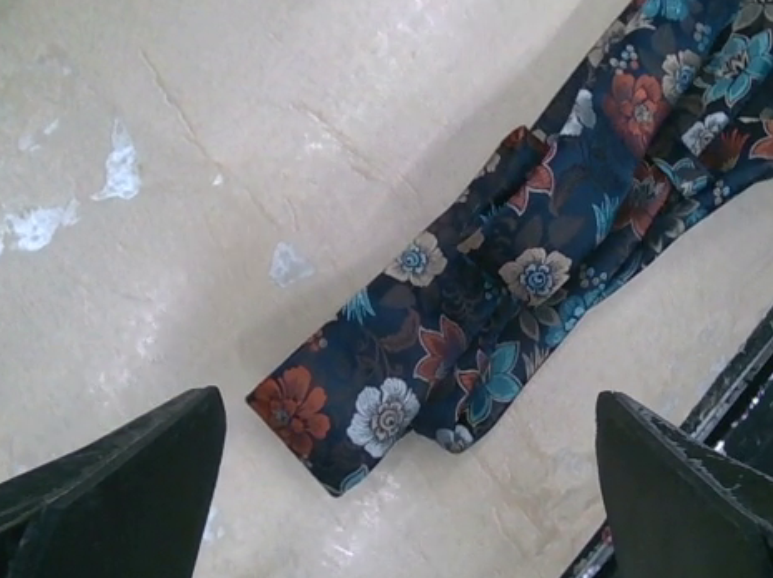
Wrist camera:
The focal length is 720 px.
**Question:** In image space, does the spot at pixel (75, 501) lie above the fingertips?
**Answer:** No.

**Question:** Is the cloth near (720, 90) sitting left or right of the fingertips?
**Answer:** Right.

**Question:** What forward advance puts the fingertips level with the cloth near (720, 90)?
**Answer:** 170mm.

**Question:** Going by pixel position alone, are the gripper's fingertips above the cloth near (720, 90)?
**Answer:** No.

